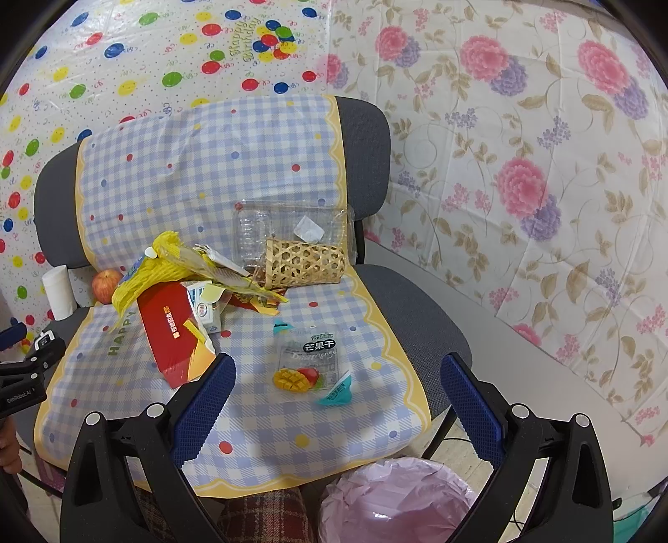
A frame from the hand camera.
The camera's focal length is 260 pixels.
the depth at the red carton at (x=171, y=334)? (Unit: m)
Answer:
It's 0.270 metres away.
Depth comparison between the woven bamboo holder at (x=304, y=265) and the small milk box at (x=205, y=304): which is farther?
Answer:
The woven bamboo holder is further.
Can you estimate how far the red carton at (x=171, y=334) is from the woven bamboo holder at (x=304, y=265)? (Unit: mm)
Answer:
Roughly 235 millimetres in a straight line.
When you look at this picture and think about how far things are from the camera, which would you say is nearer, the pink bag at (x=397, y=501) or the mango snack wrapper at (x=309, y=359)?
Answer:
The mango snack wrapper, by the look of it.
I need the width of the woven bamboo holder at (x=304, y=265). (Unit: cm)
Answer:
Maybe 7.0 centimetres.
